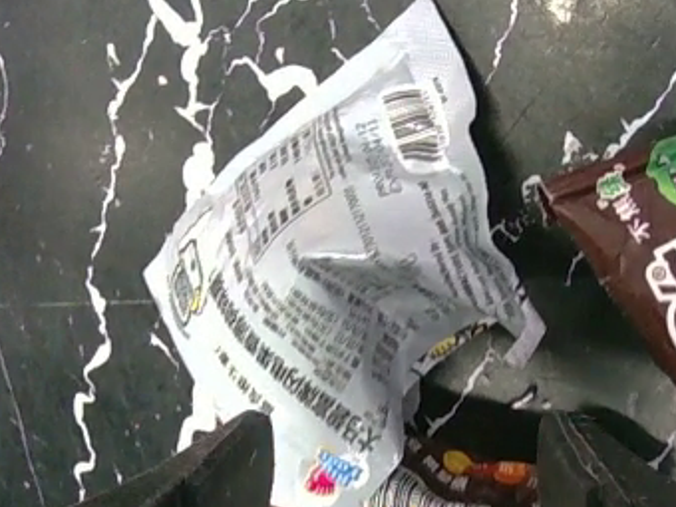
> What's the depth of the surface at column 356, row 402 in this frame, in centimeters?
16.7cm
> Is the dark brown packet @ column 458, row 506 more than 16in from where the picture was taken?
No
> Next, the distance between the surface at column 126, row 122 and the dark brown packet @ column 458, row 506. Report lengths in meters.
0.126m
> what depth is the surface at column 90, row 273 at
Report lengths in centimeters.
22.8cm
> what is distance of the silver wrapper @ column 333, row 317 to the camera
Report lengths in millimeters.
161mm
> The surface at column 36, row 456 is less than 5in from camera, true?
No
